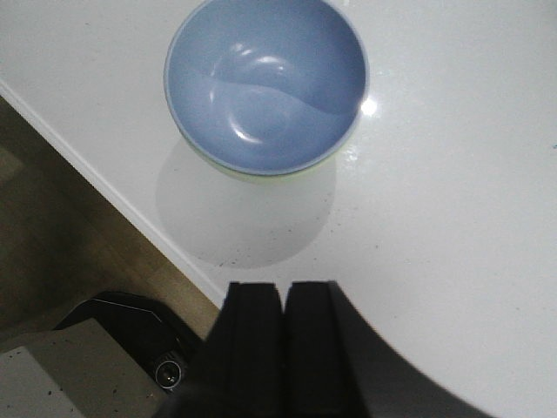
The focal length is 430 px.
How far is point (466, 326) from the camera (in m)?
0.30
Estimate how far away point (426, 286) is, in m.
0.31
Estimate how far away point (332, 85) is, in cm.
32.1
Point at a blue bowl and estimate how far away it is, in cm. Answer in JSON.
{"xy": [265, 74], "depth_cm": 34.2}
